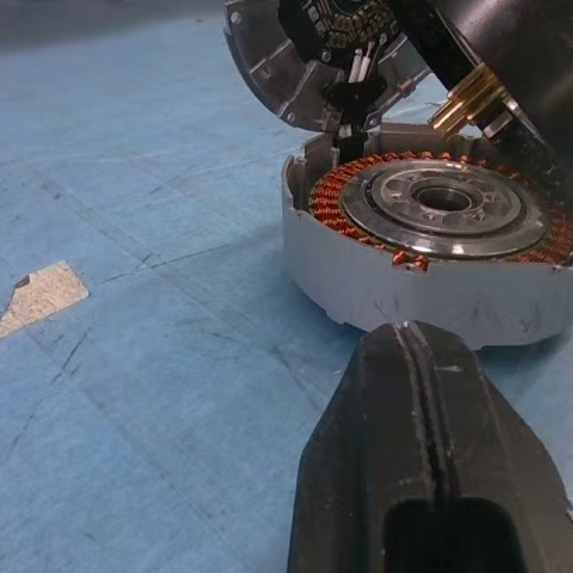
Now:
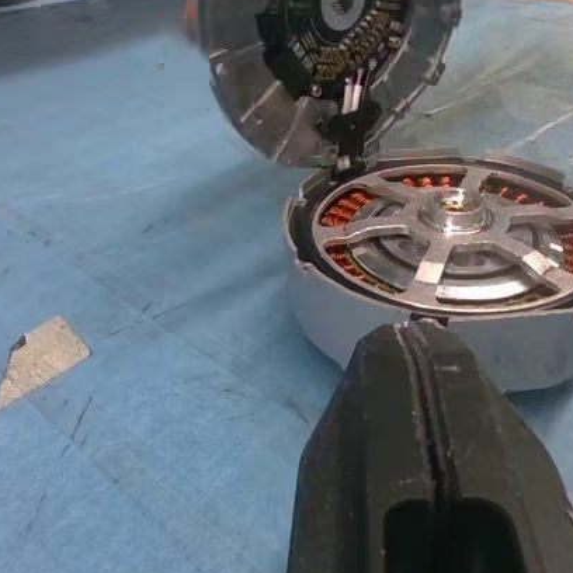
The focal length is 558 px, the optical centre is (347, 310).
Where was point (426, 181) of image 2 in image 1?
[425, 155]
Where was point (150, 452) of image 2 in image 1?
[137, 384]
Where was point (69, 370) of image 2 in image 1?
[68, 307]
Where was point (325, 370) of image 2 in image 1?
[313, 321]
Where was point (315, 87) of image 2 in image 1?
[325, 53]
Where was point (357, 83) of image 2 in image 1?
[366, 55]
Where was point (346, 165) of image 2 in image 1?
[347, 133]
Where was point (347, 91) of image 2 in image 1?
[356, 62]
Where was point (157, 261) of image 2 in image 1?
[161, 219]
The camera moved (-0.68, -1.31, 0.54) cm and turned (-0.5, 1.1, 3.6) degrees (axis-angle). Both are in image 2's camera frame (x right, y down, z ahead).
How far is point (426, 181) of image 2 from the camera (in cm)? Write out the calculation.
Same point in image 1: (425, 155)
Lens distortion: small
Corrected for the turn = (425, 155) rotated by (0.5, -1.1, -3.6) degrees = (404, 146)
Shift in y = 146 - 181 = -35 px
Pixels from centre = 146 - 310 = -164 px
Depth = (focal length · move down - pixels from centre · move ahead) / shift = (558 · (-1.31) - (-164) · 0.54) / (-35) = (-730.98 - (-88.56)) / (-35) = -642.42 / (-35) = 18.4 cm
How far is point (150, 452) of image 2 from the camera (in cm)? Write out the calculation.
Same point in image 1: (137, 384)
Lens distortion: small
Corrected for the turn = (137, 384) rotated by (0.5, -1.1, -3.6) degrees = (130, 393)
Shift in y = 393 - 452 = -59 px
Pixels from centre = 393 - 310 = 83 px
Depth = (focal length · move down - pixels from centre · move ahead) / shift = (558 · (-1.31) - 83 · 0.54) / (-59) = (-730.98 - 44.82) / (-59) = -775.8 / (-59) = 13.1 cm
